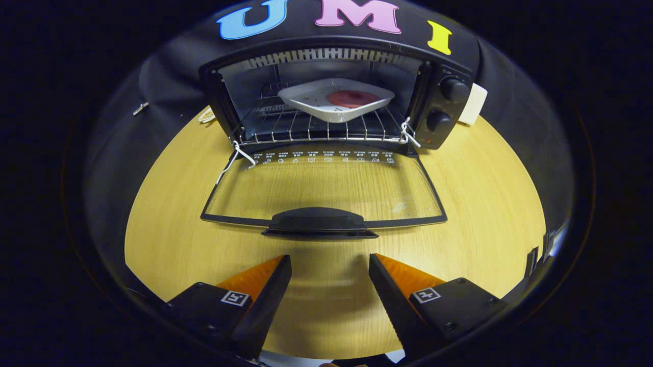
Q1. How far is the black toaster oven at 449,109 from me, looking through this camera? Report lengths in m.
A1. Approx. 0.154 m.

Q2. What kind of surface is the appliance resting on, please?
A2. It is resting on a light wooden table with a rounded edge.

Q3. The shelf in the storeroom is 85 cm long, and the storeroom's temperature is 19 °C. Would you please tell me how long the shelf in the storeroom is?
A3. The shelf in the storeroom is 85 cm long.

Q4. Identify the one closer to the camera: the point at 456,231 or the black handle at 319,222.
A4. The black handle at 319,222.

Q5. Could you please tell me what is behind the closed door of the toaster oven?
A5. The toaster oven's door is actually open, and there is a white dish with something red on it inside.

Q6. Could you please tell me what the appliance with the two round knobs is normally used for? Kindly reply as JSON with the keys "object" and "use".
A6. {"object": "toaster oven", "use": "toasting, baking or heating food"}

